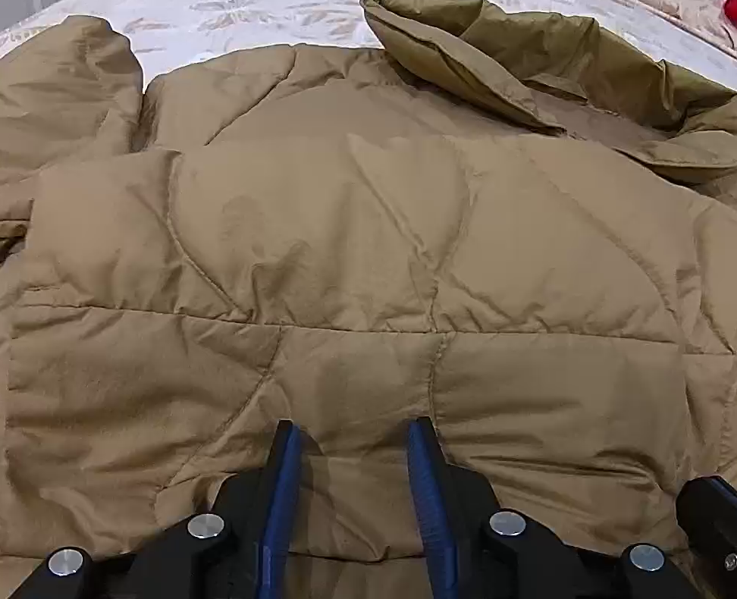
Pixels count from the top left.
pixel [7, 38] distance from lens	35 cm.
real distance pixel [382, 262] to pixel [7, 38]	55 cm.
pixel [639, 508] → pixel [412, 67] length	22 cm.
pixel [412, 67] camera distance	23 cm.
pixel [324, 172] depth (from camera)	14 cm.
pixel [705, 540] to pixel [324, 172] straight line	15 cm.
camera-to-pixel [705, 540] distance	9 cm.
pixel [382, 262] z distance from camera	13 cm.
